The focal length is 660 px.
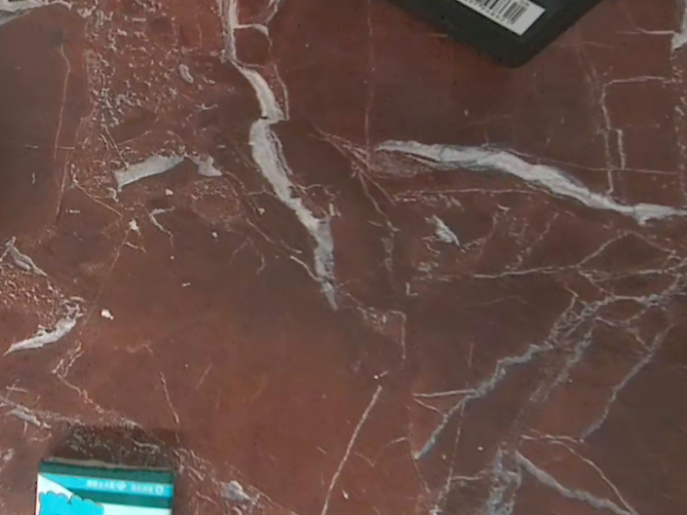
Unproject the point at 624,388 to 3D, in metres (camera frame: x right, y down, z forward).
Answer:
(0.105, 0.048, 0.335)

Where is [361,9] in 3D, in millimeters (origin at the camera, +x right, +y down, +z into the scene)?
(7, -115, 344)

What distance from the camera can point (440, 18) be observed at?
33.6cm

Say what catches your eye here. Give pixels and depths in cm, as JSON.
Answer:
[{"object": "table", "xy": [490, 338], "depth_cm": 32.5}]

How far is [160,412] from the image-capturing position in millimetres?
279

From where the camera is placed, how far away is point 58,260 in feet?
0.914

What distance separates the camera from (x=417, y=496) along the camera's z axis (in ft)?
0.992

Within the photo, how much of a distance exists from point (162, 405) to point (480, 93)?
20.1cm

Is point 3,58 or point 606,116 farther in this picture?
point 606,116

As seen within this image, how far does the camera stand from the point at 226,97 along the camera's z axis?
0.316 metres

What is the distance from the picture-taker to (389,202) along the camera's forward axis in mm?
326

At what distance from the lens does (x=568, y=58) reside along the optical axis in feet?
1.195

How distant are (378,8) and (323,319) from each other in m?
0.148

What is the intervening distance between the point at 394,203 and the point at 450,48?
0.080 metres

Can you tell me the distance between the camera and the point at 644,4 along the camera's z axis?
0.380 m

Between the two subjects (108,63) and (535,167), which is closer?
(108,63)

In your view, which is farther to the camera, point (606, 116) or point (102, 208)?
point (606, 116)

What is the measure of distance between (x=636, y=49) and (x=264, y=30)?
0.172 m
